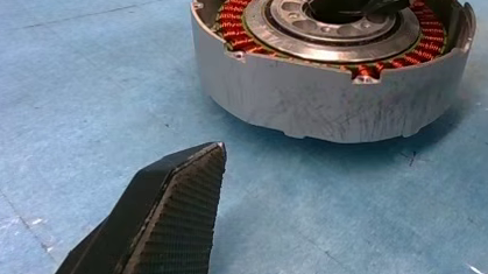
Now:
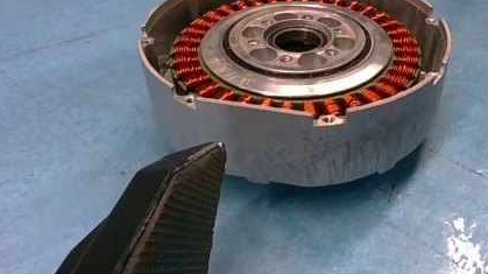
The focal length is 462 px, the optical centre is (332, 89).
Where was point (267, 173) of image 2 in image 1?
[303, 127]
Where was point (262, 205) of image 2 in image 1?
[294, 160]
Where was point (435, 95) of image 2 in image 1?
[458, 69]
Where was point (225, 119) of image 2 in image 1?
[271, 74]
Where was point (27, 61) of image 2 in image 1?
[77, 24]
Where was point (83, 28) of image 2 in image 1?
out of view
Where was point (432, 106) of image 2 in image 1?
[455, 80]
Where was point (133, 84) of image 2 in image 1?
[175, 50]
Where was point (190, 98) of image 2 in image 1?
[239, 54]
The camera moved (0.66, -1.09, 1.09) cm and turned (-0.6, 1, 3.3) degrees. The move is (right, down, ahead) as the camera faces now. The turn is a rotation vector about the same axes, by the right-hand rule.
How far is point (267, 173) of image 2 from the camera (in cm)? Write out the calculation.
In image 1: (303, 127)
Lens distortion: small
With the camera's turn undone = (303, 127) rotated by (0.6, -1, -3.3) degrees = (297, 124)
Parallax in y = 124 − 173 = -49 px
Pixels from centre = 124 − 89 = 35 px
Depth = (focal length × move down − pixels from centre × move ahead) / parallax = (462 × (-1.09) − 35 × 1.09) / (-49) = (-503.58 − 38.15) / (-49) = -541.73 / (-49) = 11.1 cm
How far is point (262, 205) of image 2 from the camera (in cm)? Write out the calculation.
In image 1: (294, 160)
Lens distortion: small
With the camera's turn undone = (294, 160) rotated by (0.6, -1, -3.3) degrees = (290, 157)
Parallax in y = 157 − 205 = -48 px
Pixels from centre = 157 − 89 = 68 px
Depth = (focal length × move down − pixels from centre × move ahead) / parallax = (462 × (-1.09) − 68 × 1.09) / (-48) = (-503.58 − 74.12) / (-48) = -577.7 / (-48) = 12.0 cm
